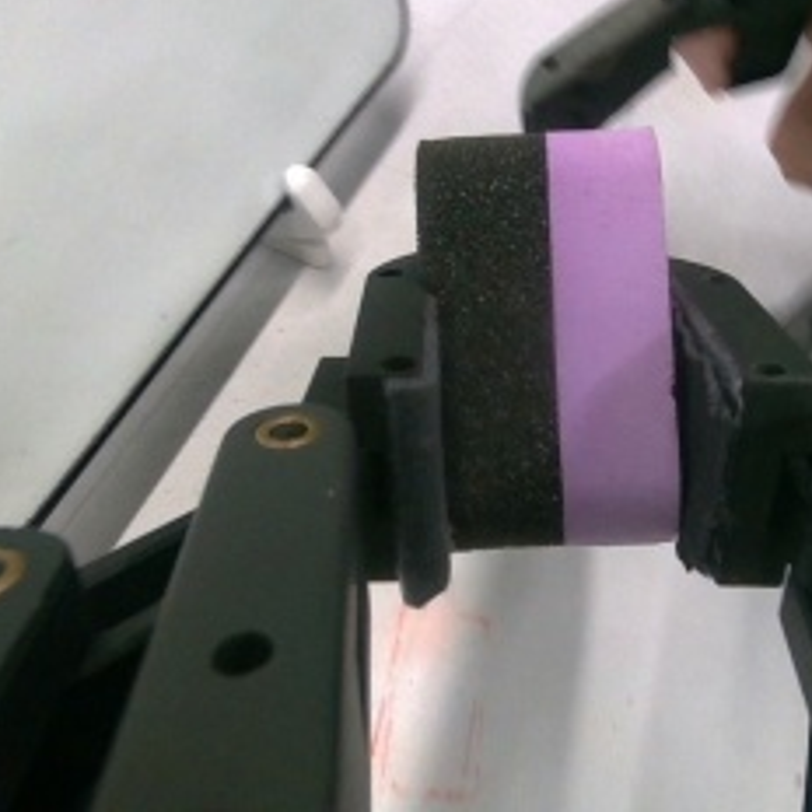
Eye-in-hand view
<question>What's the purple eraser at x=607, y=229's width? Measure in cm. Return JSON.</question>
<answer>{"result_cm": 1.6}</answer>
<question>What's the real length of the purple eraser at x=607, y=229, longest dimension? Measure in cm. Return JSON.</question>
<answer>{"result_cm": 5.8}</answer>
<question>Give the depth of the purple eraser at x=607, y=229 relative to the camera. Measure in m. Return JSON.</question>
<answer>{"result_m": 0.107}</answer>
